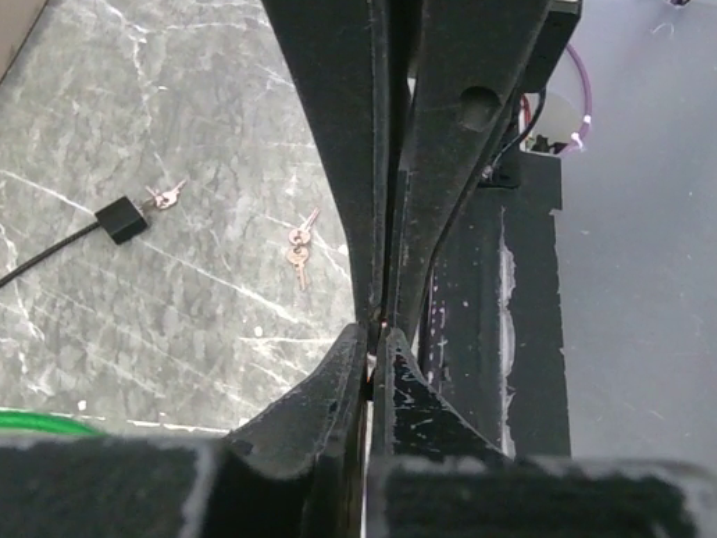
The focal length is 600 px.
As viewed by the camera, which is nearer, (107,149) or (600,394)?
(600,394)

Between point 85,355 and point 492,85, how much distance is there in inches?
18.35

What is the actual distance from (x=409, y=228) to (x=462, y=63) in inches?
1.56

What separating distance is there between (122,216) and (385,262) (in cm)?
44.8

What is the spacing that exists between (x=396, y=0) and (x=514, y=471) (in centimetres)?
8.6

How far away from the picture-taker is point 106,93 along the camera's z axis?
2.036 ft

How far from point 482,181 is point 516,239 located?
6.8cm

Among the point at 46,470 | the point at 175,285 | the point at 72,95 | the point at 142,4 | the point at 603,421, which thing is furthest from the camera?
the point at 142,4

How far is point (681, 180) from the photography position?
607 mm

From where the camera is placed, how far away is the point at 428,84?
0.11 m

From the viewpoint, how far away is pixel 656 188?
59.9 centimetres

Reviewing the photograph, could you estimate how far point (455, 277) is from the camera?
53.9 cm

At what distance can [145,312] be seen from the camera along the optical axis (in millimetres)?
511

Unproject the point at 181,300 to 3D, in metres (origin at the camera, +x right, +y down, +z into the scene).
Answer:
(-0.148, 0.027, 0.518)

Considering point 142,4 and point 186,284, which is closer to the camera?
point 186,284

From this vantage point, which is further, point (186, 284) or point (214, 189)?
point (214, 189)

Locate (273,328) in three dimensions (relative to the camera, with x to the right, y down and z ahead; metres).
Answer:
(-0.070, 0.050, 0.510)

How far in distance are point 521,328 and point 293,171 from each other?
0.26 meters

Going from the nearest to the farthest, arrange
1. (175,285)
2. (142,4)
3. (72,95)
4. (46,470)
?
(46,470)
(175,285)
(72,95)
(142,4)

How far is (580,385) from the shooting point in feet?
1.62

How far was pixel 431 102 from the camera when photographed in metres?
0.11

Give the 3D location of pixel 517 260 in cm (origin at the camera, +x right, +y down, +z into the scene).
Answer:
(14.8, -0.8, 54.8)

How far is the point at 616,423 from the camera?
47.9 cm
